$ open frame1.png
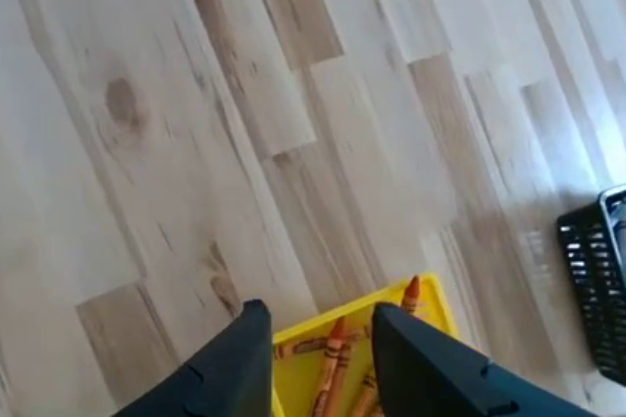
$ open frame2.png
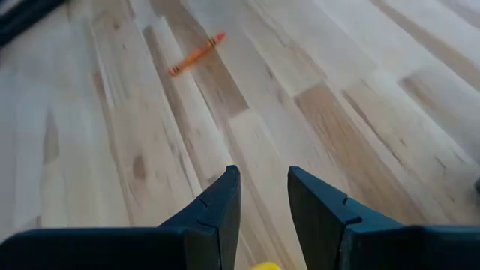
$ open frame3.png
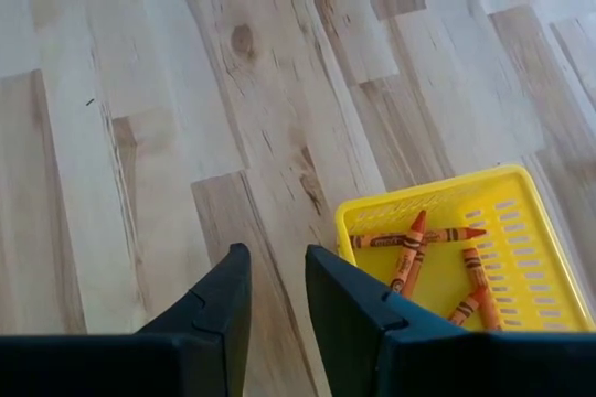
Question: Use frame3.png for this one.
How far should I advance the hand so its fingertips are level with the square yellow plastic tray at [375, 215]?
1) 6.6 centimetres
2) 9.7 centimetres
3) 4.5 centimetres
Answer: 2) 9.7 centimetres

